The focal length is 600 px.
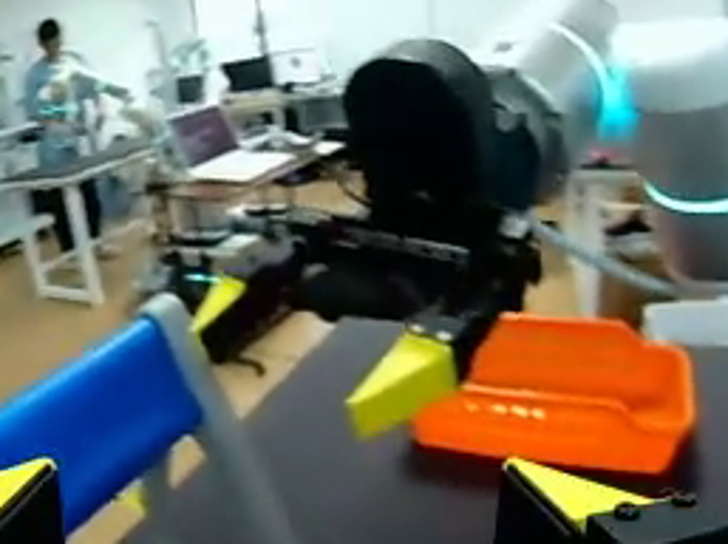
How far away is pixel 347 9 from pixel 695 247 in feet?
18.124

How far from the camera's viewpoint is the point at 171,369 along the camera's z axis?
1.053ft

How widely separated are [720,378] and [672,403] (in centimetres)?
13.3

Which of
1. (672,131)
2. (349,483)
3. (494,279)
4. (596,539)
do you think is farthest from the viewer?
(349,483)

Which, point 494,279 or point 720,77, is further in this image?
point 720,77

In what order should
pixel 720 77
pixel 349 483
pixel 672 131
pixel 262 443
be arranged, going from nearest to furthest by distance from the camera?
pixel 720 77
pixel 672 131
pixel 349 483
pixel 262 443

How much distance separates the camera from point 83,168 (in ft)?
9.414

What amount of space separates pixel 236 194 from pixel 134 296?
1425 mm

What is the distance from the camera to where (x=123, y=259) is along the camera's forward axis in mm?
3671

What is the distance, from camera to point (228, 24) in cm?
587.2

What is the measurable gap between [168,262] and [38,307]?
3.023 feet

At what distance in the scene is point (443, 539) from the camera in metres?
0.481

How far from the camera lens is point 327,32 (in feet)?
17.858

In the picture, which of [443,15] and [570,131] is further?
[443,15]

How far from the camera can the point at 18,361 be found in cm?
245.4

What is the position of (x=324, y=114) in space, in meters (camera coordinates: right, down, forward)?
(-0.344, -1.438, 5.381)

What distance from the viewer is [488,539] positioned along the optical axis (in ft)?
1.562

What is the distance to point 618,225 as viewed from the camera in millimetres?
2628

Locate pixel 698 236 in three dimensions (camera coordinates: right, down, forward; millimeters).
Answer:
(217, -20, 345)

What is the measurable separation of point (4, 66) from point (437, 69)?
5057mm

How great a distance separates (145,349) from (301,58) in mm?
5684

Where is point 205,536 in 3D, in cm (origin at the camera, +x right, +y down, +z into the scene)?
(-13.8, 24.4, 49.9)

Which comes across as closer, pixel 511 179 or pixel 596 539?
pixel 596 539
